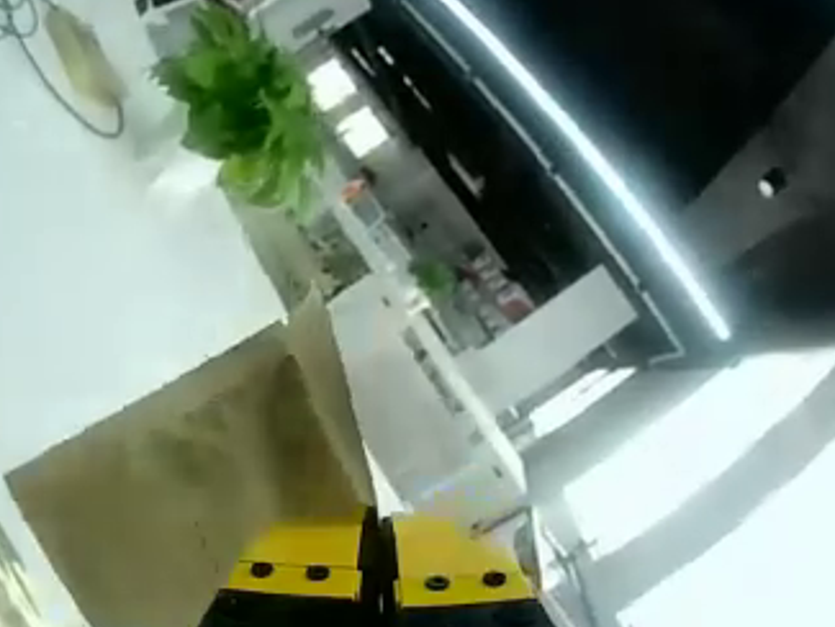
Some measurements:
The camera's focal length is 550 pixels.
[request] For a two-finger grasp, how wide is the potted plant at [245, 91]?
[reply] 20.3 cm
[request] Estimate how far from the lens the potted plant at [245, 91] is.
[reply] 76.5 cm
